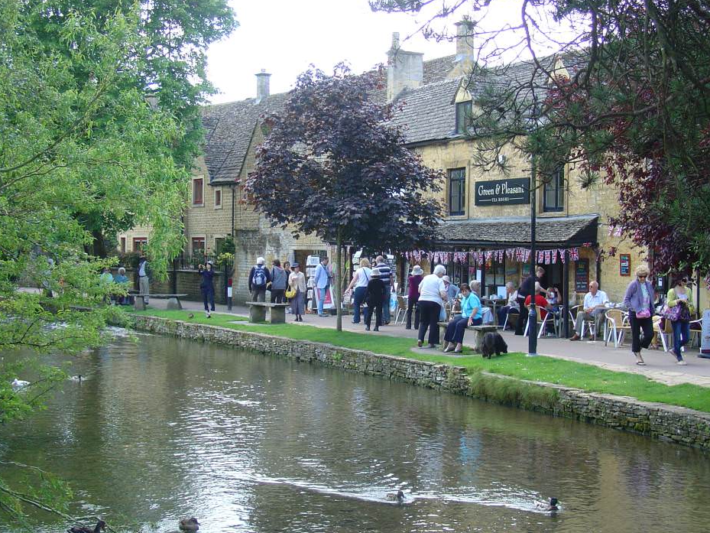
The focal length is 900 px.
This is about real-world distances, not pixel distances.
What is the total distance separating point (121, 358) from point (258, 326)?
4832 mm

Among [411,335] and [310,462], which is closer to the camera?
[310,462]

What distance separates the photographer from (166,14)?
115ft

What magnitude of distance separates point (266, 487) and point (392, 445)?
2.73 metres

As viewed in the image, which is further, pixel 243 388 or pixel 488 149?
pixel 243 388

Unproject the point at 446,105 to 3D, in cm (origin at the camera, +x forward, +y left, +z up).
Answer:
(3168, -322, 563)

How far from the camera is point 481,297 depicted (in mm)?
28369

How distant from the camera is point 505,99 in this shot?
11.0 m

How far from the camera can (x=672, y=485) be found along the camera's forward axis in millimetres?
10693

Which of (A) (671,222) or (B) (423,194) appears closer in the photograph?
(A) (671,222)

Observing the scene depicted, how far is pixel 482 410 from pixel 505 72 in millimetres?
6554

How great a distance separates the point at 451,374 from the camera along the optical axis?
17.4m

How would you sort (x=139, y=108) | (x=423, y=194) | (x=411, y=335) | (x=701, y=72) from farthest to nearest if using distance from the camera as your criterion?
(x=423, y=194) > (x=411, y=335) > (x=139, y=108) > (x=701, y=72)

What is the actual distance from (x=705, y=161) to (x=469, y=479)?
5.10m

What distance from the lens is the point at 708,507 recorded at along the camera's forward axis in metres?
9.73

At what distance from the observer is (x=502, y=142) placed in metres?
11.3

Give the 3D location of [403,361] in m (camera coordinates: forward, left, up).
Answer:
(18.94, -1.01, -1.99)

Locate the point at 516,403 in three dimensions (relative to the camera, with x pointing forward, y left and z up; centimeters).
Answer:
(1569, -280, -238)

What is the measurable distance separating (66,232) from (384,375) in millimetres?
11948

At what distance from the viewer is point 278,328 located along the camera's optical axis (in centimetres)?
2556

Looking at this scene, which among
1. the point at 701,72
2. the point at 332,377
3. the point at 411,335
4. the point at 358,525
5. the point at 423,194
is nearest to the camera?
the point at 358,525

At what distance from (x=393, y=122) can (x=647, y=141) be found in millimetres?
22001

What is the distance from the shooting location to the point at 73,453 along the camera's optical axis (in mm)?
11700
